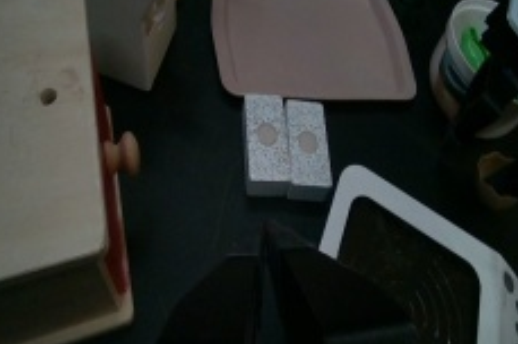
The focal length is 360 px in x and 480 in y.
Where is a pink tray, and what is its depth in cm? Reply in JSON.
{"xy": [286, 32], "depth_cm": 44.7}
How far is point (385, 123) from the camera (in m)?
0.410
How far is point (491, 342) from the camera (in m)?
0.278
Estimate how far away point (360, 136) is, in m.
0.396
